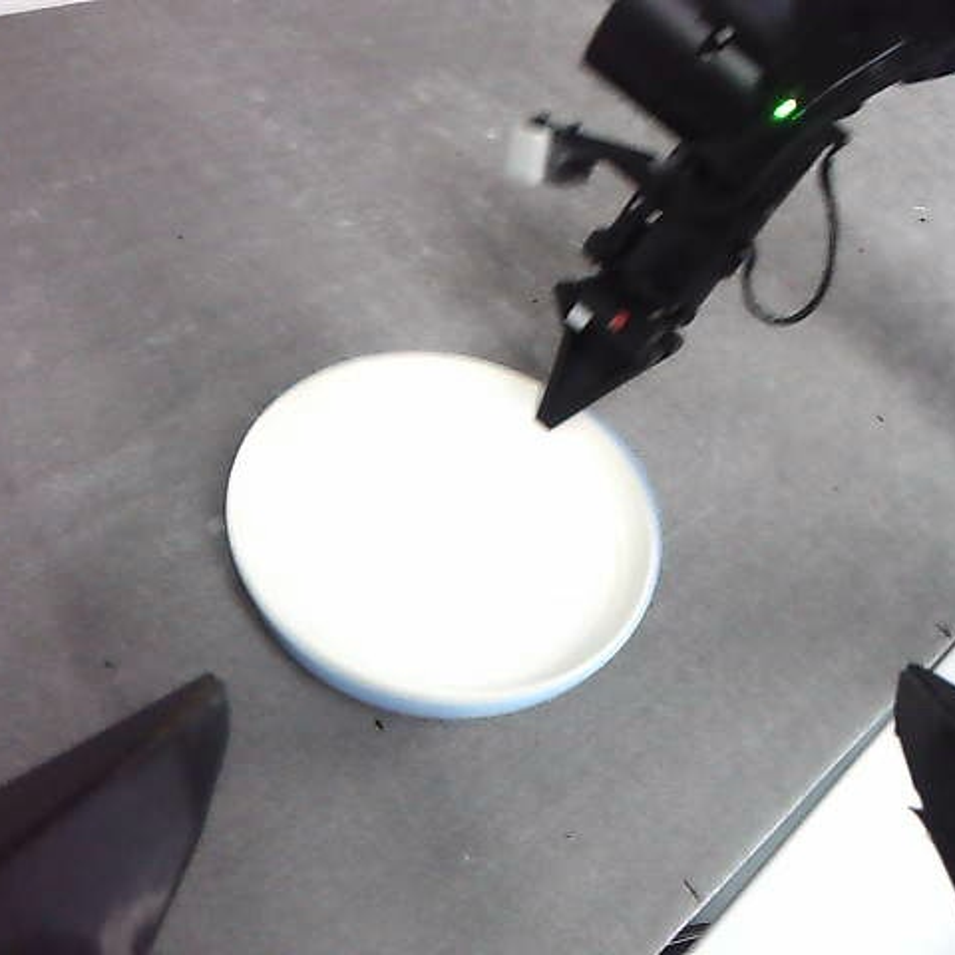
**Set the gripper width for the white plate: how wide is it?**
0.220 metres

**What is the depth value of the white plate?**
0.463 metres

